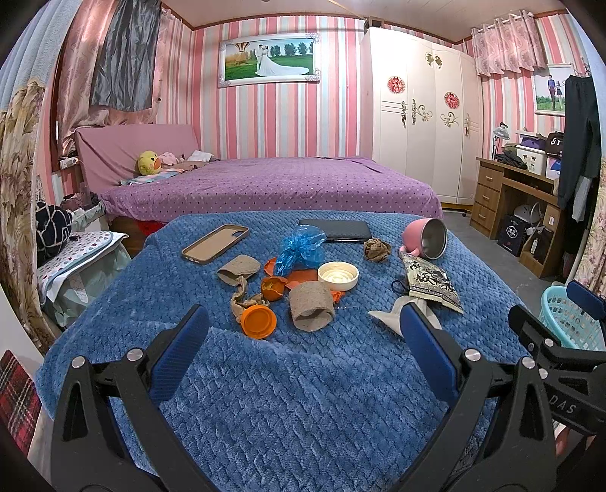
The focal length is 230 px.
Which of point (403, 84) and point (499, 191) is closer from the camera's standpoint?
point (499, 191)

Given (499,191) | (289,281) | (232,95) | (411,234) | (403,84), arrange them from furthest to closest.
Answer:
(232,95) → (403,84) → (499,191) → (411,234) → (289,281)

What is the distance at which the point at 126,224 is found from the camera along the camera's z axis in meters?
1.156

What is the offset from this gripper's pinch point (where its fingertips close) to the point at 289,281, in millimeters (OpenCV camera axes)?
(-20, 26, 218)

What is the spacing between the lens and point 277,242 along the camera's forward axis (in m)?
0.464

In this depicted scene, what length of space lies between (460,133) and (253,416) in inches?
123.74

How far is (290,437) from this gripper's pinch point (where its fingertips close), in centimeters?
12.7

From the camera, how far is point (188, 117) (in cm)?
264.3

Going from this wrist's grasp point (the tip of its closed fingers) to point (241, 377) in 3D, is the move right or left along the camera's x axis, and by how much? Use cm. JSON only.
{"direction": "left", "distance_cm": 6.1}

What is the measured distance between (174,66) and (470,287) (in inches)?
133.88

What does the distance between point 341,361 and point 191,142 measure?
3188mm

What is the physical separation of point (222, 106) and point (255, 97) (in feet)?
1.506

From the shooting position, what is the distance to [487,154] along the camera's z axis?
216.4 centimetres

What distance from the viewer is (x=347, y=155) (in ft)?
9.535

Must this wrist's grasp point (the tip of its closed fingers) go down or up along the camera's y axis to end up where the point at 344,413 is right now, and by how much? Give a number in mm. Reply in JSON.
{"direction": "down", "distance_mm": 116}

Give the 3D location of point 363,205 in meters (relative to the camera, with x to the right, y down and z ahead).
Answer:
(0.298, -0.174, 1.118)

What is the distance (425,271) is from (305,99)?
296.0 cm

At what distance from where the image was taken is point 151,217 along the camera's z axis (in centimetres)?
114.0

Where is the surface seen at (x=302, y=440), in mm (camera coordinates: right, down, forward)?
(0, 162, 138)

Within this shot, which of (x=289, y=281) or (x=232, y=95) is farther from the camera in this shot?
(x=232, y=95)

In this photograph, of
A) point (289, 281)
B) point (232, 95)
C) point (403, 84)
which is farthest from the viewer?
point (232, 95)

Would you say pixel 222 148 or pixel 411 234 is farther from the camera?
pixel 222 148

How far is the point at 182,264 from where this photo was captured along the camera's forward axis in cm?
38.0

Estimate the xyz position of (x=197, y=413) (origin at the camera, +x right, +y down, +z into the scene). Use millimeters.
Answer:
(-95, 156, 153)

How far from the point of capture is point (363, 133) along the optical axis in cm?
265.6

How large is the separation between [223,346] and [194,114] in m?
3.351

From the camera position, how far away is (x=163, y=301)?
29.2cm
